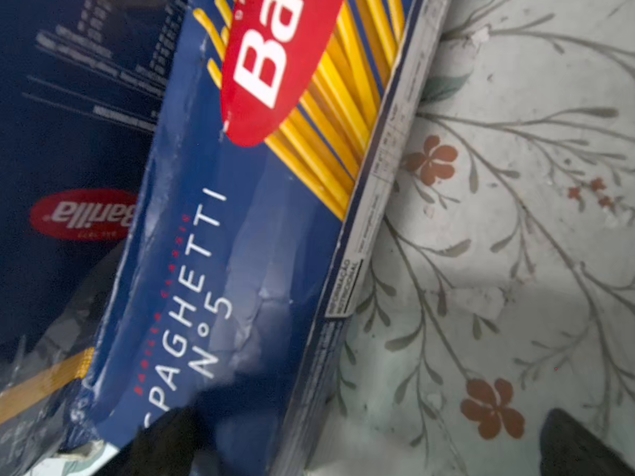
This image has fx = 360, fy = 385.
[request] To tow the narrow spaghetti box near 31,16 closer to the centre of the photo, which side of it should the rope be tied to, left or right?
[reply] Right.
[request] Suppose two grippers wait at opposite side edges of the image. Which one, left or right, has the longer reach to the narrow spaghetti box near 31,16?
[reply] Right.
